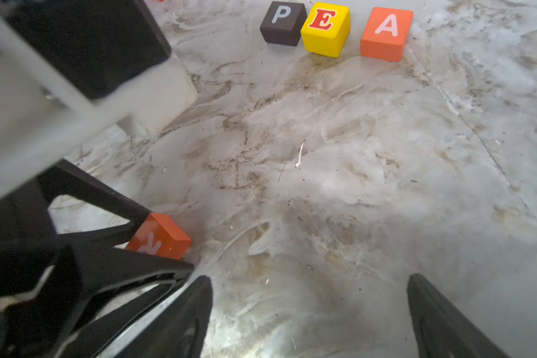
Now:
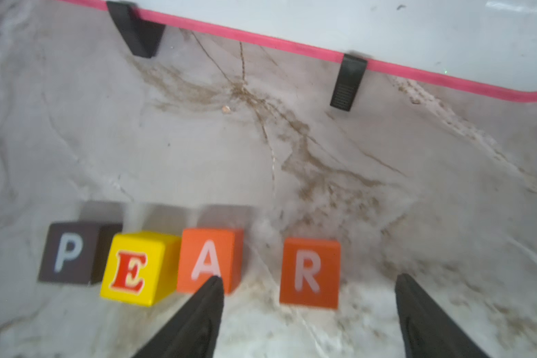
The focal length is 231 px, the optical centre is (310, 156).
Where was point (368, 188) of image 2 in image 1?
[512, 7]
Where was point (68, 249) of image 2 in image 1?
[281, 13]
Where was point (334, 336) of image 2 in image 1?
[465, 99]
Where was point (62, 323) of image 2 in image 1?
[259, 67]
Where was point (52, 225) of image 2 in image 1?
[272, 2]
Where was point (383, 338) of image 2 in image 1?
[514, 106]
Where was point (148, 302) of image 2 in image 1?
[333, 36]
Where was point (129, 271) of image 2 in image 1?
[323, 18]
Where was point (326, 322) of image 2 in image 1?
[459, 89]
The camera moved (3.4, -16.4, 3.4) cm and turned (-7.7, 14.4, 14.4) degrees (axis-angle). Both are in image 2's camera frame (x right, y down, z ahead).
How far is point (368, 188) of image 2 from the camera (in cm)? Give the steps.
Match in image 1: (512, 7)
Lens distortion: small, but non-square pixels can throw off triangulation
Depth by eye ≈ 13.8 cm
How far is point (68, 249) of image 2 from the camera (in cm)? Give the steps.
Match in image 1: (281, 13)
Lens distortion: small, but non-square pixels can throw off triangulation
Depth by eye ≈ 12.4 cm
